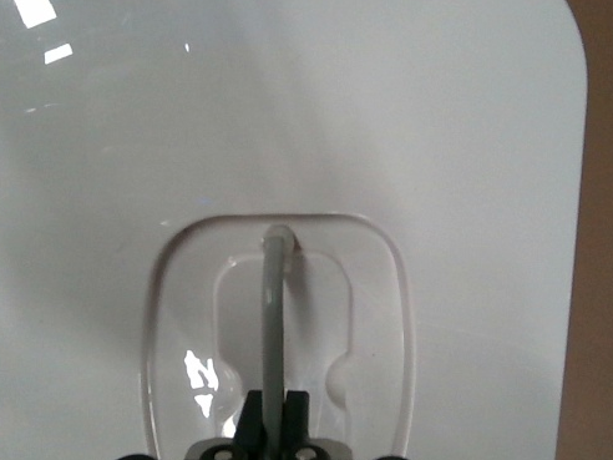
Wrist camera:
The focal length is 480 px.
The camera is separated from the surface at (132, 31) by 18.7 centimetres.
The estimated depth of the surface at (0, 400) from the camera is 19.3 centimetres.
The camera sees the surface at (206, 13) at a depth of 18.5 centimetres.
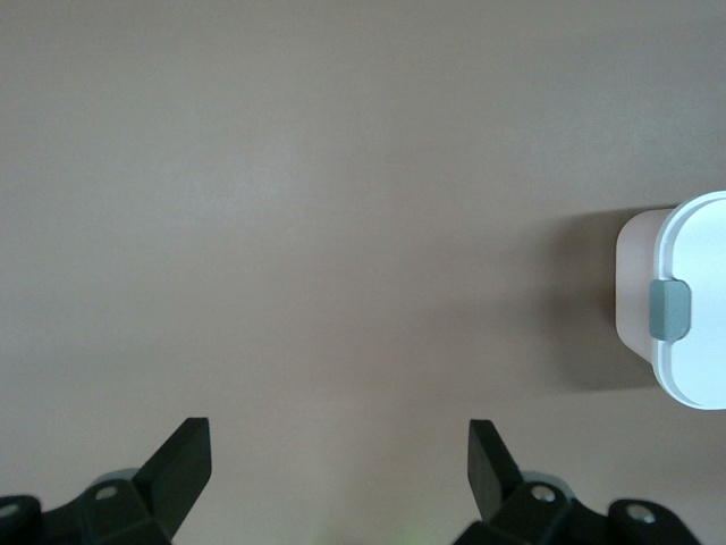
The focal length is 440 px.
The camera is separated from the surface at (641, 526) by 9.1 centimetres.
The estimated depth of the surface at (303, 177) from the camera is 59.1 centimetres.
The camera sees the surface at (399, 204) at a depth of 59.4 centimetres.
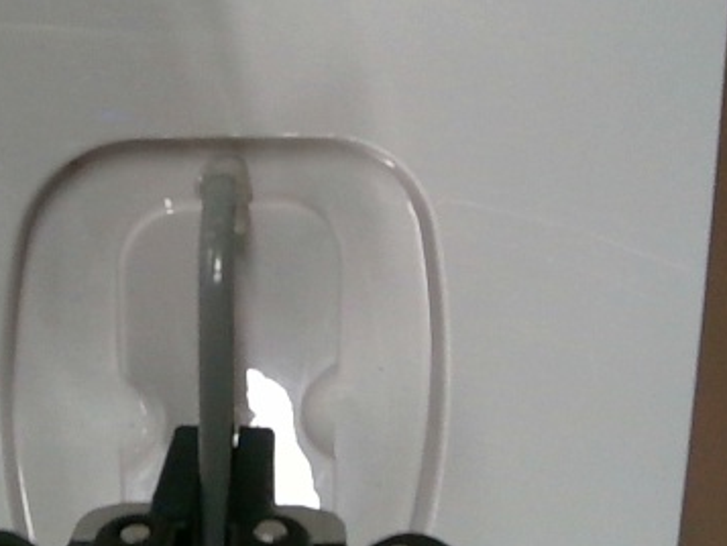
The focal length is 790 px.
The camera is separated from the surface at (98, 337) by 19.5 centimetres.
The estimated depth of the surface at (463, 210) from the camera is 21.0 centimetres.
The camera sees the surface at (565, 227) at a depth of 21.6 centimetres.
